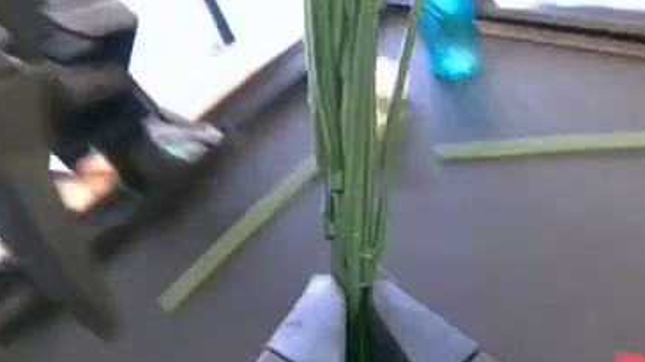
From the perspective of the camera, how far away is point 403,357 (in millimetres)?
74

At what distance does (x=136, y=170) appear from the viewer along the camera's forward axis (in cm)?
59.3

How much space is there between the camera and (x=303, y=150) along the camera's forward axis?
23.65 inches

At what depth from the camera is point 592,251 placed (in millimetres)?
398

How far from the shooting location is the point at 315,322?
0.082 metres

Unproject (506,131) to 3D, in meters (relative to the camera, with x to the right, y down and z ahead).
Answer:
(0.164, -0.044, 0.520)

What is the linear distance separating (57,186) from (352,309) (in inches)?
4.42

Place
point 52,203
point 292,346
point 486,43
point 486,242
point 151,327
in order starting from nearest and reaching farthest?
point 292,346 → point 52,203 → point 486,242 → point 151,327 → point 486,43

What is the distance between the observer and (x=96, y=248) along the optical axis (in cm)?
57.2

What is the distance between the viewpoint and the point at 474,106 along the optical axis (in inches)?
22.05

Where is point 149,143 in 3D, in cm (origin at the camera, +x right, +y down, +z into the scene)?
(-18.3, -3.9, 60.6)

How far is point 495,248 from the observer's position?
0.429m

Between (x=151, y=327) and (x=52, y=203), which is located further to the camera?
(x=151, y=327)

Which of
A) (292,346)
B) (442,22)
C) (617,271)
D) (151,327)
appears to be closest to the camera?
(292,346)

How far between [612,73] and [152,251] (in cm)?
46.3

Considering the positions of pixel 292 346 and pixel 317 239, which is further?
pixel 317 239

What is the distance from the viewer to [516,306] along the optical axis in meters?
0.387

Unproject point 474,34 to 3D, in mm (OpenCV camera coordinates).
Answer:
(152, -147, 585)

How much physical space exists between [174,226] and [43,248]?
43.2cm

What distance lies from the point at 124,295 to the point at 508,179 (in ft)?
1.179

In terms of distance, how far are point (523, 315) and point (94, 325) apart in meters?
0.302

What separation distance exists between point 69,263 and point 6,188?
29 mm

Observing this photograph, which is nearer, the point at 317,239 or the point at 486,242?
the point at 486,242
